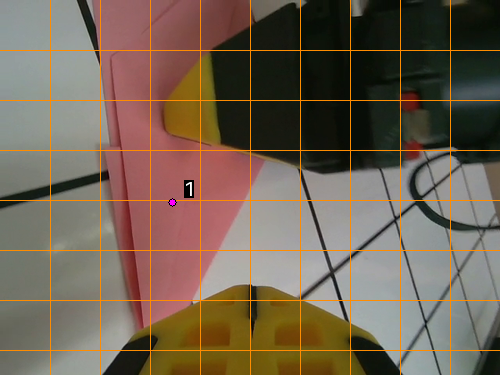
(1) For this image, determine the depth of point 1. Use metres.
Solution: 0.144 metres from the camera.
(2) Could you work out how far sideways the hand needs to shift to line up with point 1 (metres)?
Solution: It comes to 0.037 metres to the left.
